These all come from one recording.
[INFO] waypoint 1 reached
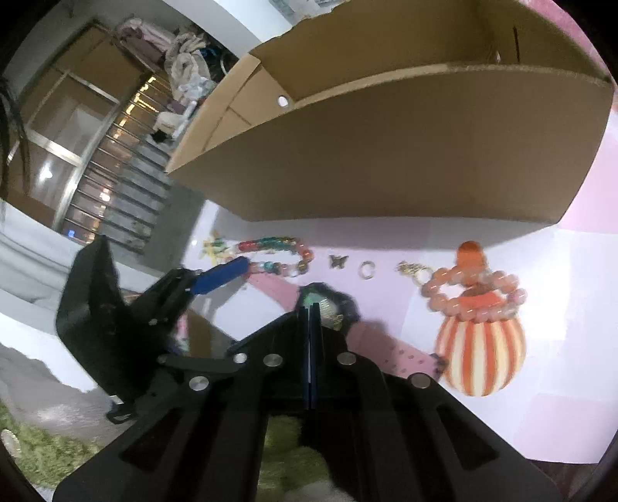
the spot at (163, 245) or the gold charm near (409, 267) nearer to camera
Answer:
the gold charm near (409, 267)
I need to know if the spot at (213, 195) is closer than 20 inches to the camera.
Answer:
yes
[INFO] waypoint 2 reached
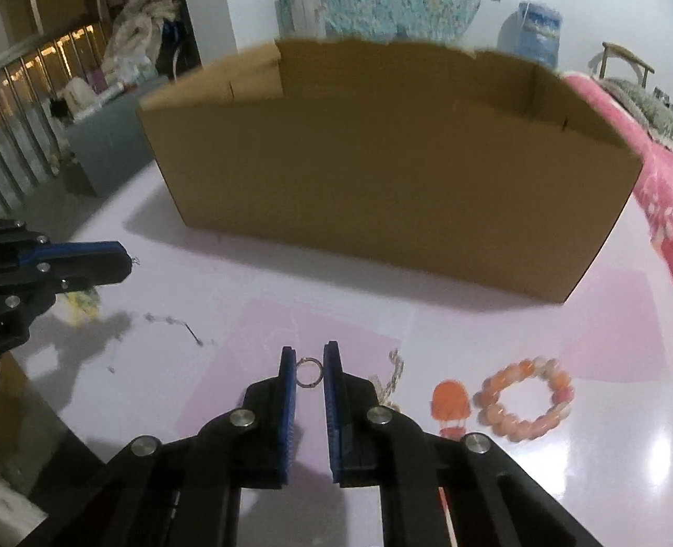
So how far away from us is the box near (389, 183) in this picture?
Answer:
about 5.8 inches
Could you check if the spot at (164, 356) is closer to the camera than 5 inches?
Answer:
no
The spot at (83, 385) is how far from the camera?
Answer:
about 5.8 inches
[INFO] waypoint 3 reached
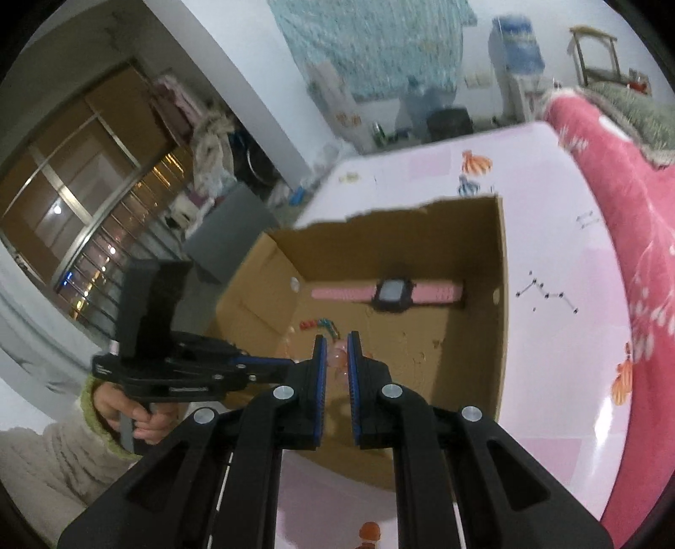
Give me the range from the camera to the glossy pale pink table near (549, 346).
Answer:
about 6.6 inches
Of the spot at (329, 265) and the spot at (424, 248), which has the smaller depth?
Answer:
the spot at (424, 248)
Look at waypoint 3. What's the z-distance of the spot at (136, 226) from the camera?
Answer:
about 71.8 inches
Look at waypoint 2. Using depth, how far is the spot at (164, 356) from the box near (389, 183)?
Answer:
about 6.1 inches
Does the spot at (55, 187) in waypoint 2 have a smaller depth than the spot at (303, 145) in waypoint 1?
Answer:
no
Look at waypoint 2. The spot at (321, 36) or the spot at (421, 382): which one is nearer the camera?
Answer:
the spot at (421, 382)
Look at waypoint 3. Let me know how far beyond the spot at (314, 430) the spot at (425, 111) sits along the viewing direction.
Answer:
about 50.9 inches
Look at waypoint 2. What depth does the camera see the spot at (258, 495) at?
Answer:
about 4.6 inches
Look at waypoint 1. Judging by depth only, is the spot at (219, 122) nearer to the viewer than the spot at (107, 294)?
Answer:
no
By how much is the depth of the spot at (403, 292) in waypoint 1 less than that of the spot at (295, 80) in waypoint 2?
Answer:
6.8 inches
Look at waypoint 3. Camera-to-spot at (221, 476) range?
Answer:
about 2.1 inches
